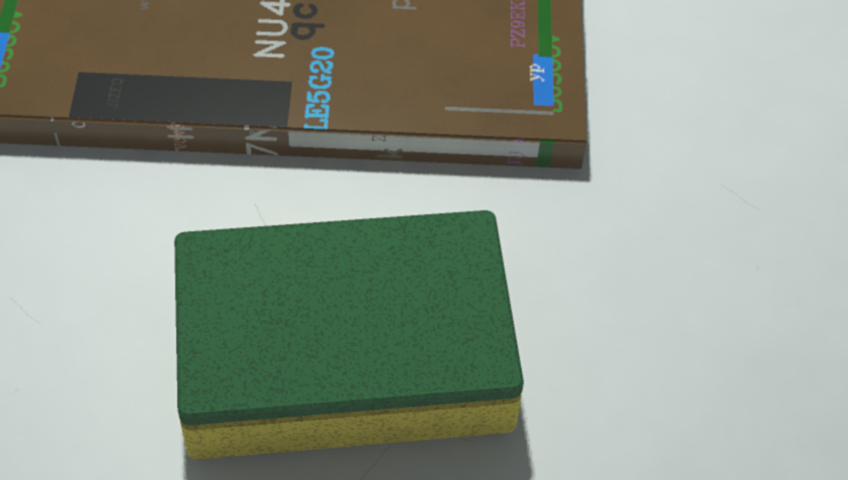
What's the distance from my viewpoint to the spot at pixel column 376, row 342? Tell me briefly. I'd say 41.1 cm.
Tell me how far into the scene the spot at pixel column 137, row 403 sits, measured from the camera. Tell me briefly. Its depth is about 42.9 cm.
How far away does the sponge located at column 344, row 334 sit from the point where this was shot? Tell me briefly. Estimated at 41.2 cm.
